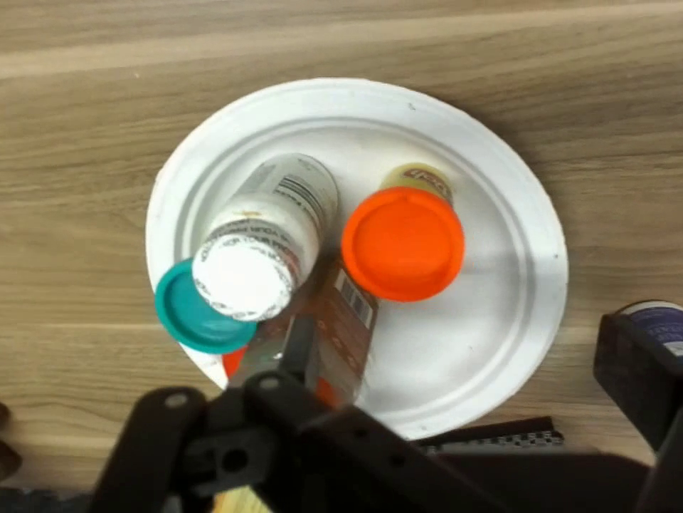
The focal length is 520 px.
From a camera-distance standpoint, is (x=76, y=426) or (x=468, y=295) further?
(x=76, y=426)

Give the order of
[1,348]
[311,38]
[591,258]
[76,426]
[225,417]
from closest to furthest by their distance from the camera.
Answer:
[225,417] → [311,38] → [591,258] → [1,348] → [76,426]

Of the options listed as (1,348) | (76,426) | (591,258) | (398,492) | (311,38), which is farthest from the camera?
(76,426)

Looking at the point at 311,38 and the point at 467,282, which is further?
the point at 467,282

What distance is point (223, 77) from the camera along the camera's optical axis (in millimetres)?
251

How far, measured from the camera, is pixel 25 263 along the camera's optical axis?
330mm

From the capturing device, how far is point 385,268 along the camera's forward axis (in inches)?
8.80

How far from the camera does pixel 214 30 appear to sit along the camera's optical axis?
24.2cm

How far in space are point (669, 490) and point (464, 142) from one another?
0.169 meters

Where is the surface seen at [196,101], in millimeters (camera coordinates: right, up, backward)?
(-71, 76, -260)

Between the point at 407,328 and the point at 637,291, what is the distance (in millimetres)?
123

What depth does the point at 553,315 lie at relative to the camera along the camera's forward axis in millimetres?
258

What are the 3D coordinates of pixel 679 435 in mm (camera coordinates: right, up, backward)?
(59, -31, -89)

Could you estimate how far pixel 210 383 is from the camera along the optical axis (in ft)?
1.152

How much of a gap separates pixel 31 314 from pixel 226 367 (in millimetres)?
158

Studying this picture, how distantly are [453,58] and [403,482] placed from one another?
19.6 cm

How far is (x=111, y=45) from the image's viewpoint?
25.4 cm

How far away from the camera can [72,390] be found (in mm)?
380

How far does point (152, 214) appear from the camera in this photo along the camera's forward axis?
27.2 cm

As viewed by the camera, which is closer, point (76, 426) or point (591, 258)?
point (591, 258)

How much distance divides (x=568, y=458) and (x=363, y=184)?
18.5cm

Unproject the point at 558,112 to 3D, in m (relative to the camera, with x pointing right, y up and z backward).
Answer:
(0.097, 0.064, -0.230)

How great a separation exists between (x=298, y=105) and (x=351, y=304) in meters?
0.096
